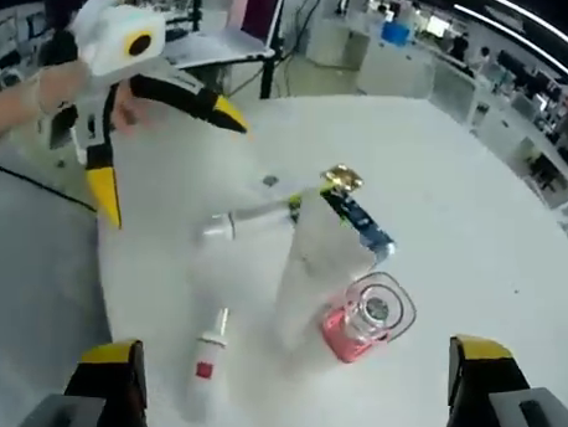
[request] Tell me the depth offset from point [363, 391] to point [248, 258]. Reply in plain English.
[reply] Roughly 10.0 centimetres farther from the camera.
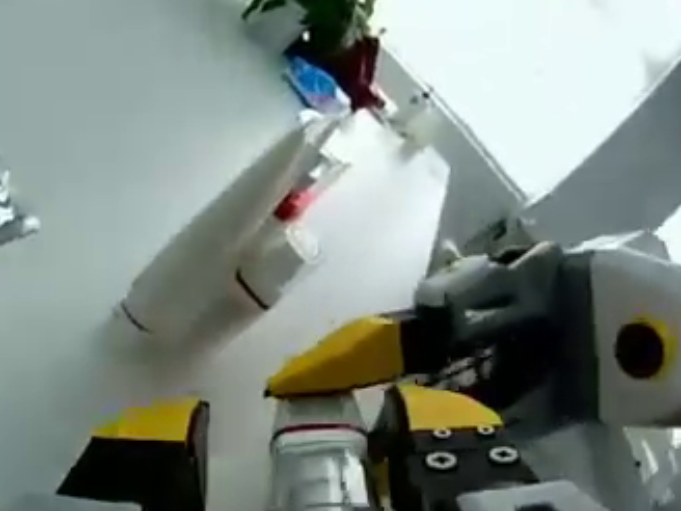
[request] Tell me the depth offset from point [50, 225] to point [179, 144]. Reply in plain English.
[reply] Roughly 17.5 centimetres farther from the camera.
